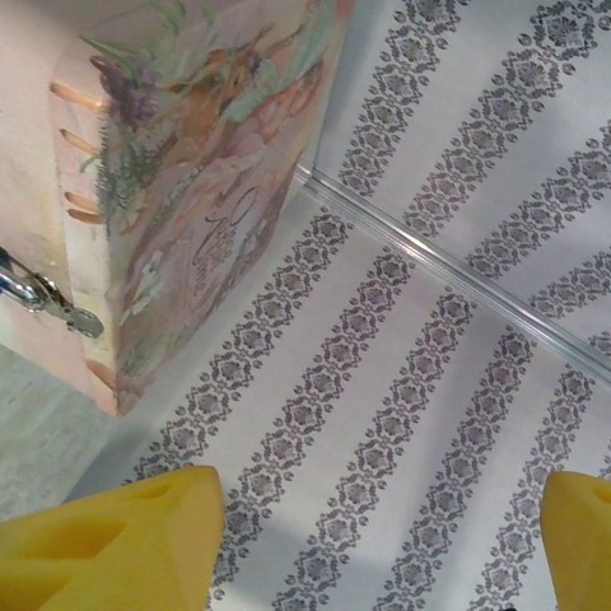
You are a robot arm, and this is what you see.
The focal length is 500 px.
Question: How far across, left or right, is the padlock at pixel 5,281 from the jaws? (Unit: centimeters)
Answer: It's 15 cm to the left.

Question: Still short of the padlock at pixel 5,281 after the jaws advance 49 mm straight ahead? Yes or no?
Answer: Yes.

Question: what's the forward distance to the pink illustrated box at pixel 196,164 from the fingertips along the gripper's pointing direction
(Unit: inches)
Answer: 5 in forward.

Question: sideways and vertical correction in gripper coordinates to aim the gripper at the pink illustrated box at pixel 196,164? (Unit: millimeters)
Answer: Move the gripper 73 mm to the left and 37 mm up.

